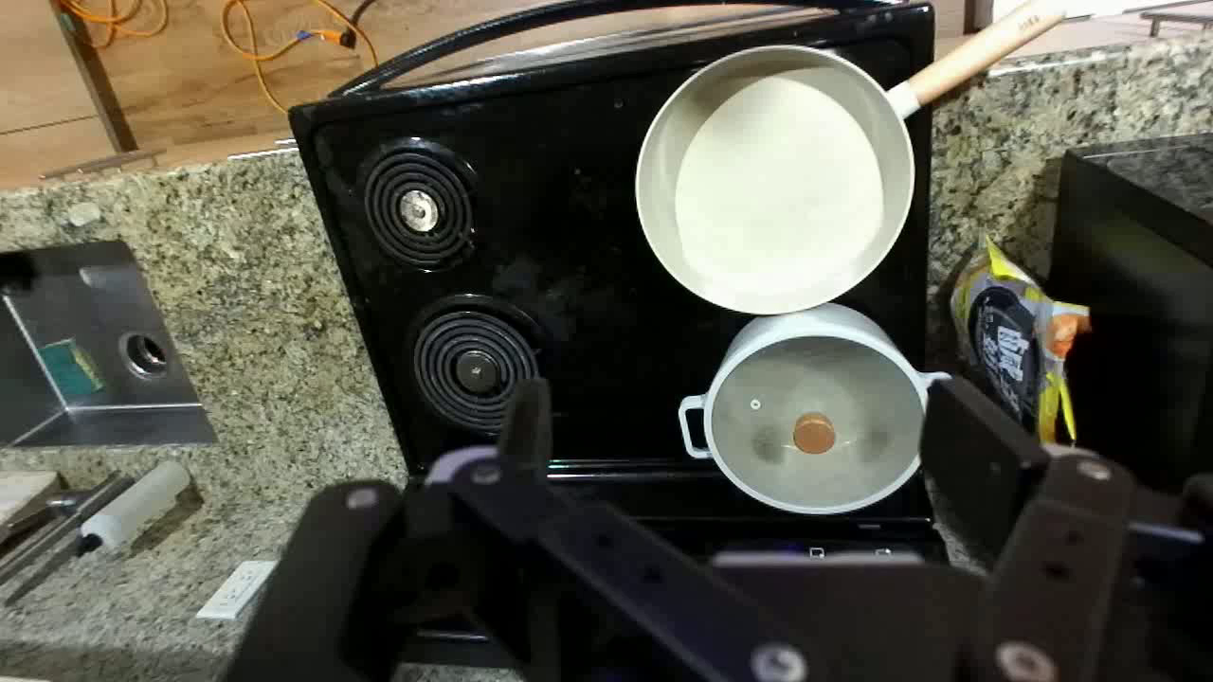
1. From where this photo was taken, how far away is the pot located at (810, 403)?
0.812 meters
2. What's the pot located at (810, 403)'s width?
0.259 meters
